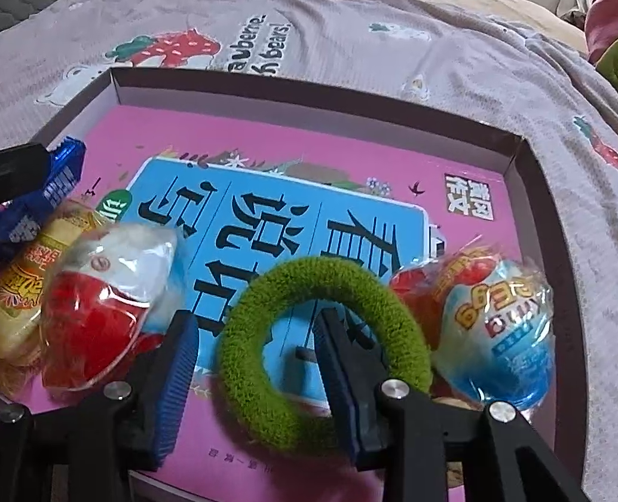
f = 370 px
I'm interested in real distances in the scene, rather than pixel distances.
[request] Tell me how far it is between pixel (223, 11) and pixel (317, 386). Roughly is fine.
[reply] approx. 44 cm
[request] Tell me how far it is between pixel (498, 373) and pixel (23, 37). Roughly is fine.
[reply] approx. 63 cm
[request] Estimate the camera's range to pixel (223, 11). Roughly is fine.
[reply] approx. 38 cm
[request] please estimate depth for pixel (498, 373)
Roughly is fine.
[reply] approx. 10 cm
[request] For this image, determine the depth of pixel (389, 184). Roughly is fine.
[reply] approx. 20 cm
